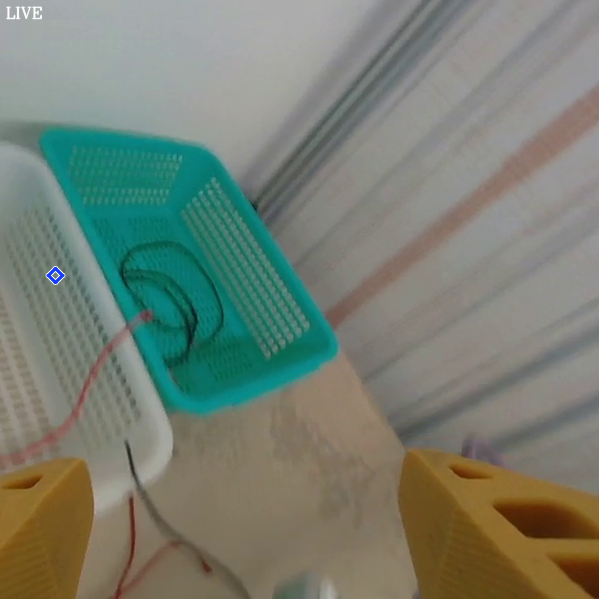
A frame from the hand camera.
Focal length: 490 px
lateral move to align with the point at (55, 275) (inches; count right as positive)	-7
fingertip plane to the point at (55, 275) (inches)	14
